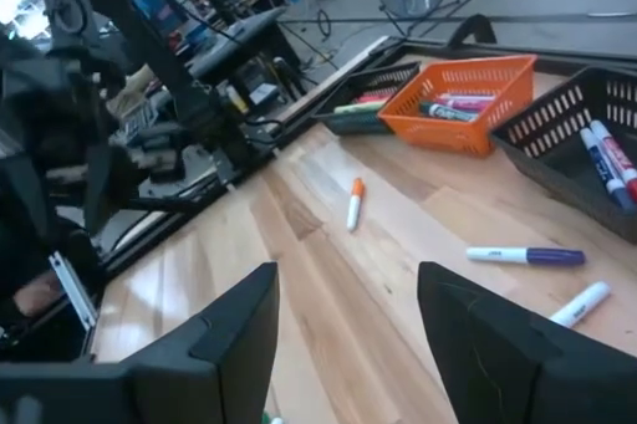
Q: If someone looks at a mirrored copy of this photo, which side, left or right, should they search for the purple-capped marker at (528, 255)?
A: left
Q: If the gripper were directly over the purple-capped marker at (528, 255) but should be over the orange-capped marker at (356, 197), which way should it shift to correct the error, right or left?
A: left
